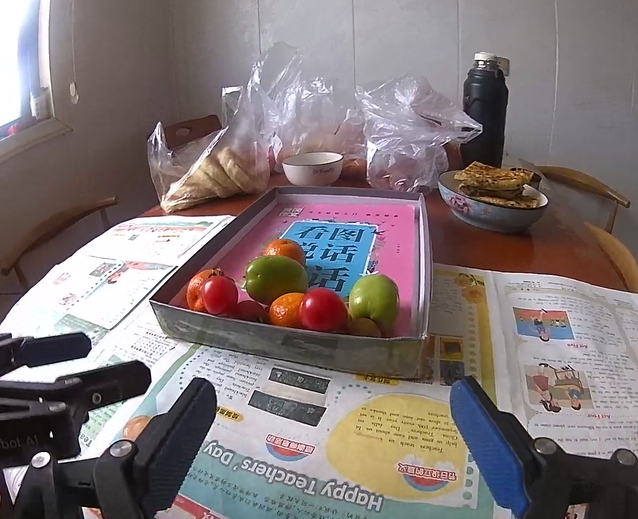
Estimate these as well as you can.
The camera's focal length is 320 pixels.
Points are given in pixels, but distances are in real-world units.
Operator: how far between the spot at pixel (114, 272) and the spot at pixel (382, 138)
Robot: About 46.4 centimeters
Operator: Distance of the spot at pixel (558, 216) from the lens?
Robot: About 48.1 centimeters
Operator: From where this photo was taken, how far away is the spot at pixel (476, 313)?
Robot: About 26.6 centimeters
